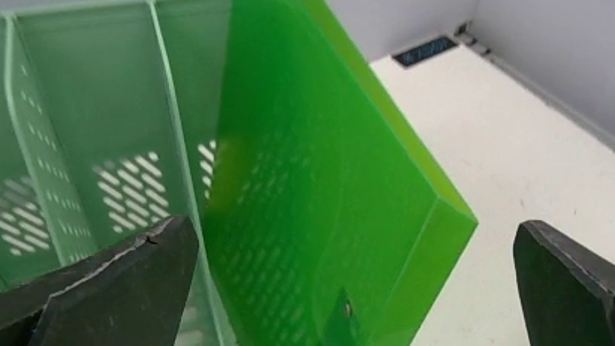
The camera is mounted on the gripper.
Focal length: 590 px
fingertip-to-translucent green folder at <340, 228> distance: 150 millimeters
